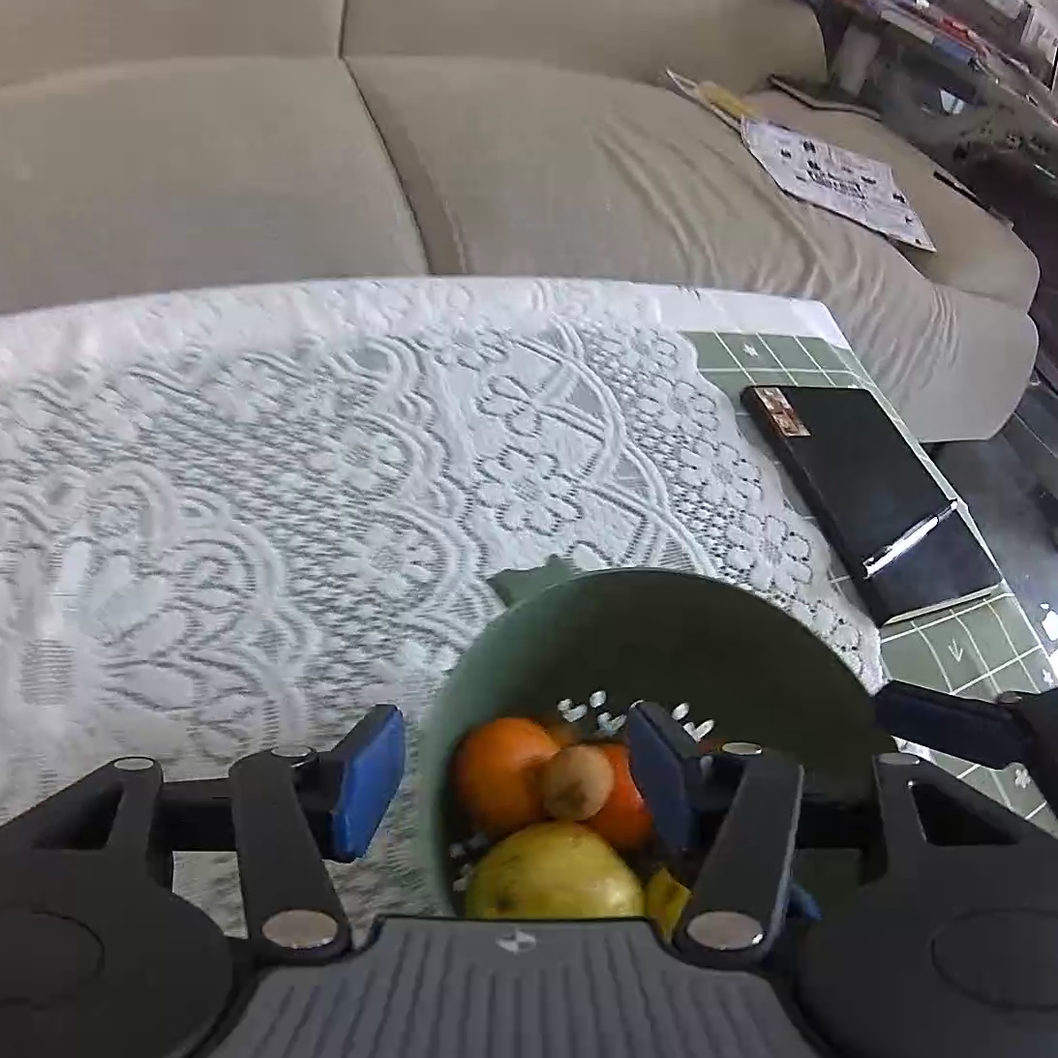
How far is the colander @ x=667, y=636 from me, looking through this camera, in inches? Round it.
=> 12 in.
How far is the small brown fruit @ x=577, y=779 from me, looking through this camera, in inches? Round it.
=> 10 in.
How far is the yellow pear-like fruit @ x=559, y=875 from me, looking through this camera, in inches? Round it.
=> 9 in.
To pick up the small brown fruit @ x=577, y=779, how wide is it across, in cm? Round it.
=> 3 cm.
